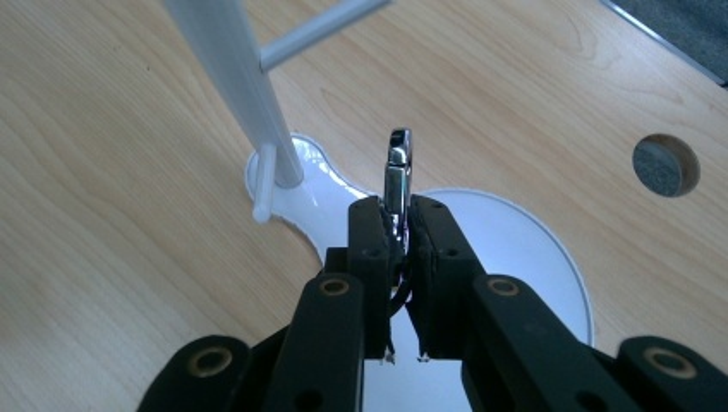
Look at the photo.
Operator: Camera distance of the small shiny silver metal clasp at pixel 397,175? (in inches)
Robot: 3.7
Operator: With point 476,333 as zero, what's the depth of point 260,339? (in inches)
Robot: 6.5
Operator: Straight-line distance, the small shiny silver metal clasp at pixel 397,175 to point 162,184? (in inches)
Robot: 8.8
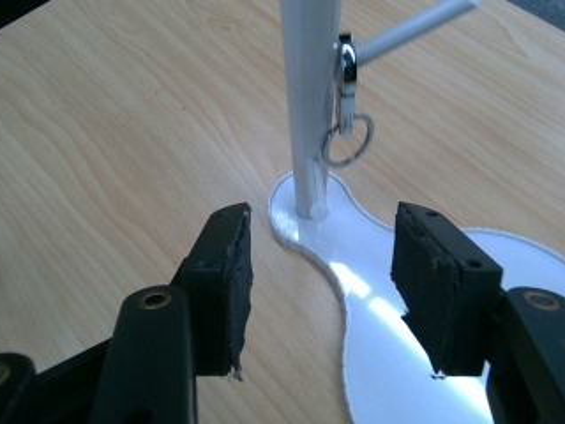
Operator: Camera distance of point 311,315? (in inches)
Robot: 9.6
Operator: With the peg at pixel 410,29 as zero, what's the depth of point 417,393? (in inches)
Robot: 3.2
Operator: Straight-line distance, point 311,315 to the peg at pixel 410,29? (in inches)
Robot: 6.8
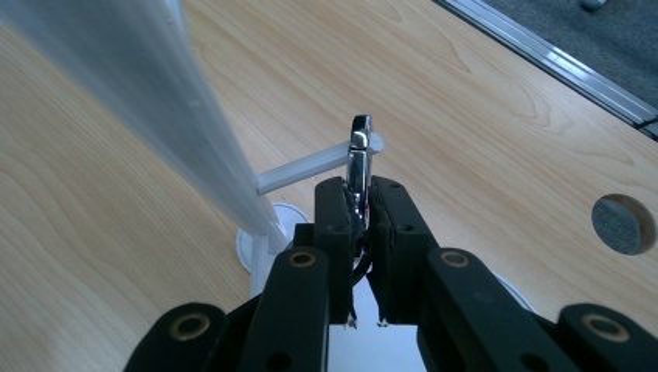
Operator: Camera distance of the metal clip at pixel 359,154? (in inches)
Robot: 3.6
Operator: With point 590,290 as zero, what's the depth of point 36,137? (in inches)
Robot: 1.6
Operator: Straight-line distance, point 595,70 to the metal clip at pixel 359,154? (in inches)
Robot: 53.5
